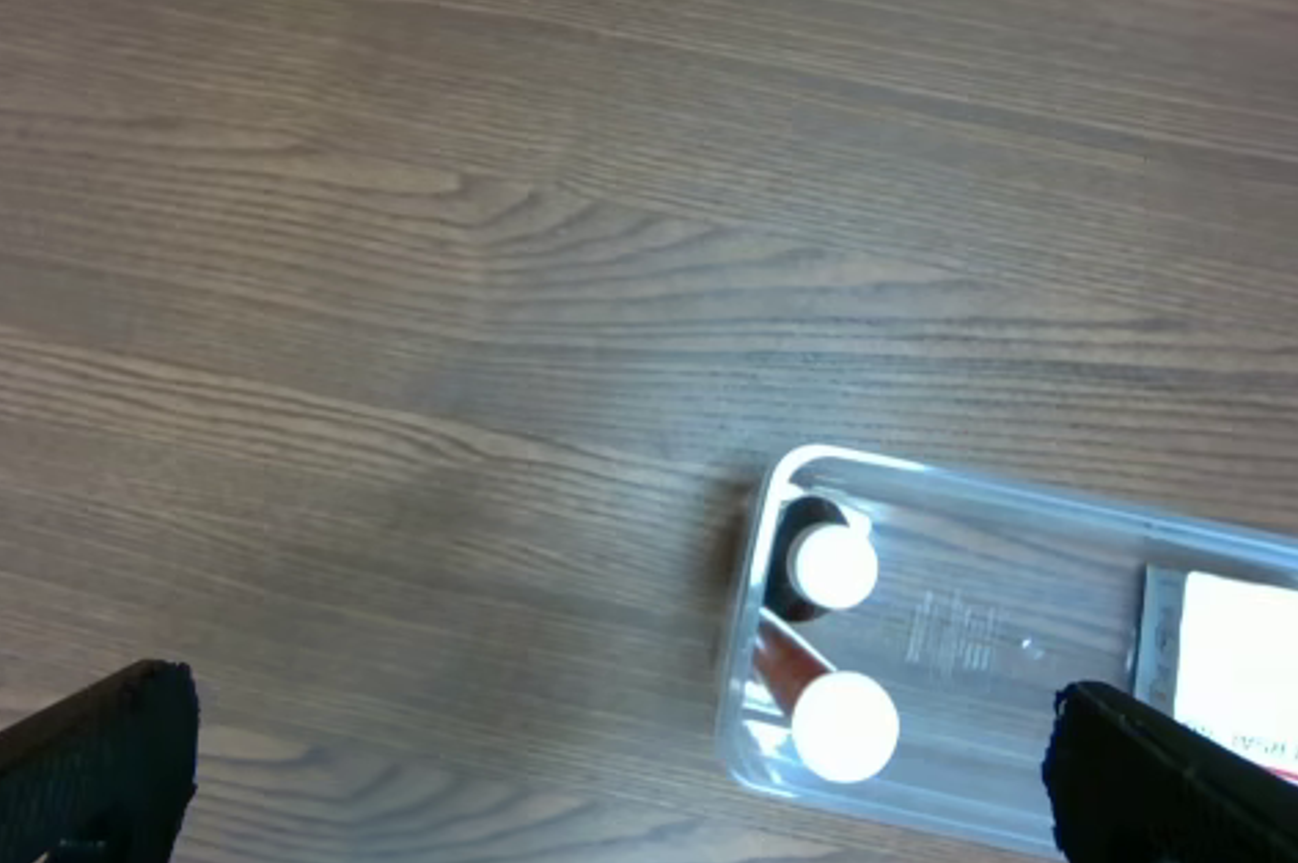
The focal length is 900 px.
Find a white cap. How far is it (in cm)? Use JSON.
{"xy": [845, 713], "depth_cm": 28.7}
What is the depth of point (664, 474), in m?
0.433
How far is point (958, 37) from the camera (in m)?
0.466
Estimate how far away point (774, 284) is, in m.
0.447
